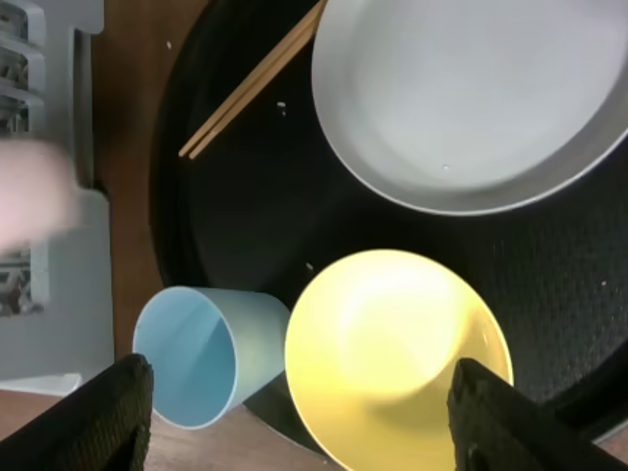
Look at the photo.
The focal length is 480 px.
L/R of the light-blue cup w.r.t. gripper: Left
left or right from the jaws to the yellow bowl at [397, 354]: Right
forward gap from the jaw tips along the approach axis to the light-blue cup: 15.7 cm
